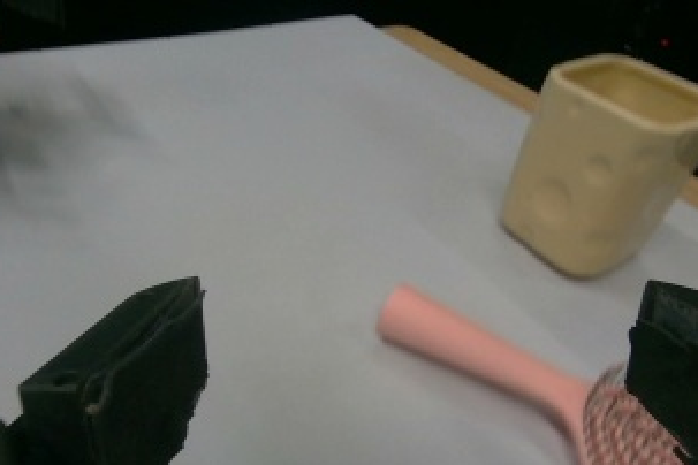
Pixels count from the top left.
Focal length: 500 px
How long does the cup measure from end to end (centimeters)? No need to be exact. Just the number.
14
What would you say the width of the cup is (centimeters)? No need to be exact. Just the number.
10
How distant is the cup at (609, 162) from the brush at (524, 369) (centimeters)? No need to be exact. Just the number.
12
